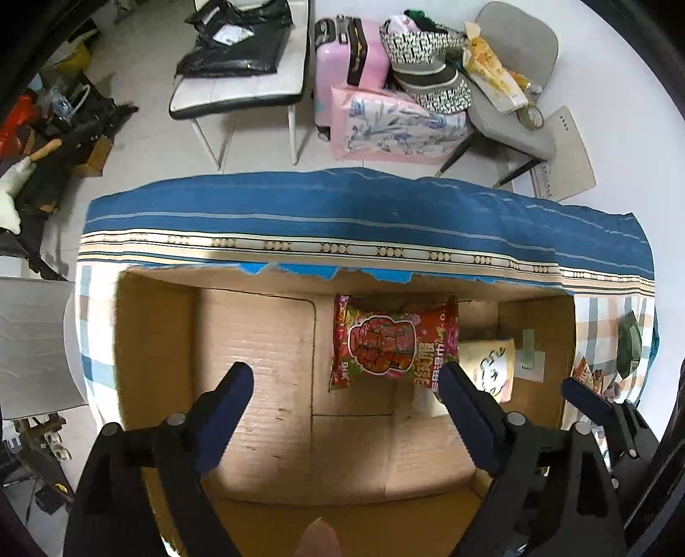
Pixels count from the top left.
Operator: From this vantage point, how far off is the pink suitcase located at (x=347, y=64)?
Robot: 576 millimetres.
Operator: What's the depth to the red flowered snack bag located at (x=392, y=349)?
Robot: 200 millimetres.
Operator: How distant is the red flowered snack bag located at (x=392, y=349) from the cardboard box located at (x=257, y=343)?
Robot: 119 millimetres.
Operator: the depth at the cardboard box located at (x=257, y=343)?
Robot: 227 millimetres.
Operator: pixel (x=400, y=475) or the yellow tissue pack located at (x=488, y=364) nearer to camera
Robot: The yellow tissue pack located at (x=488, y=364).
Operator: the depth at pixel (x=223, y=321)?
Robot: 224 millimetres.
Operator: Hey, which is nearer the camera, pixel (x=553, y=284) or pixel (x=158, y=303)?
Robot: Pixel (x=158, y=303).
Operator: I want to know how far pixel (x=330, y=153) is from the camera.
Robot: 1006 millimetres.
